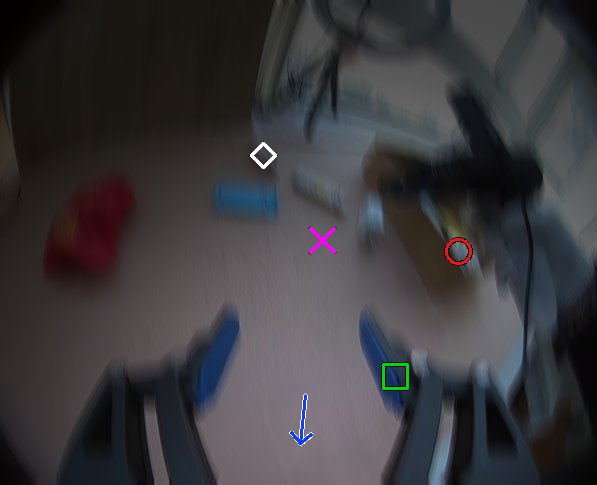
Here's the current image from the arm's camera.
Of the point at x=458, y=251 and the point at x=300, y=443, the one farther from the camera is the point at x=458, y=251.
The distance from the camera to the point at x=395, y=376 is 7 cm.
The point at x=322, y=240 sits 27 cm from the camera.
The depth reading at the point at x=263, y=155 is 31 cm.
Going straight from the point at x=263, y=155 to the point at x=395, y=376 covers 32 cm.
